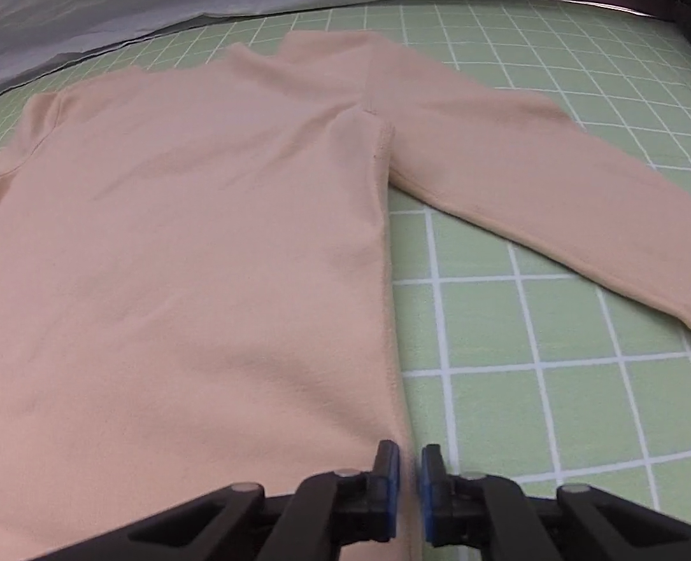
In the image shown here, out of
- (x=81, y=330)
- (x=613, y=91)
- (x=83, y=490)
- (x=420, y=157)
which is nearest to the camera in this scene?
(x=83, y=490)

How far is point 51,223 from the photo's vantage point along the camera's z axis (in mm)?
283

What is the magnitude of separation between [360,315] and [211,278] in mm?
82

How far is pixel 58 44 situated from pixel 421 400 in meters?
0.69

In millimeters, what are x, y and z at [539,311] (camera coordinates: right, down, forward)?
(84, 13, 195)

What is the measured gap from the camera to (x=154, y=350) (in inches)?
8.00

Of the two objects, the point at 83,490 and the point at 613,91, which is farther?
the point at 613,91

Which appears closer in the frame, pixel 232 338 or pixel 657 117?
pixel 232 338

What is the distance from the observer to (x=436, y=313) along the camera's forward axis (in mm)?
201

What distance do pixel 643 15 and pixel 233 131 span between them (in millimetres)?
540

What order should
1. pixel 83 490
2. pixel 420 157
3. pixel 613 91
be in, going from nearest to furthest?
pixel 83 490, pixel 420 157, pixel 613 91

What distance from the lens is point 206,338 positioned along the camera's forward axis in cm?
20.6

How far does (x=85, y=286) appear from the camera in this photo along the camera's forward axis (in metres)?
0.24

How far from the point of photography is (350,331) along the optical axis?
0.20m

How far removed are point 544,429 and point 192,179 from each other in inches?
9.63

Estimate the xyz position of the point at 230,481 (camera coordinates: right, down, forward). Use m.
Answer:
(-0.044, 0.072, 0.161)

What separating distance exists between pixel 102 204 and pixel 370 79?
0.678 ft

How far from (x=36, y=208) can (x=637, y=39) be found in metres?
0.59

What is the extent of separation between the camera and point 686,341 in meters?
0.17

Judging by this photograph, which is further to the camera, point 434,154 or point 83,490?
point 434,154

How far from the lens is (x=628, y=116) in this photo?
0.963ft

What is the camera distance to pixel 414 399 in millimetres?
177

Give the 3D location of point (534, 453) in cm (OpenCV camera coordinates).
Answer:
(6.8, 6.3, 15.6)
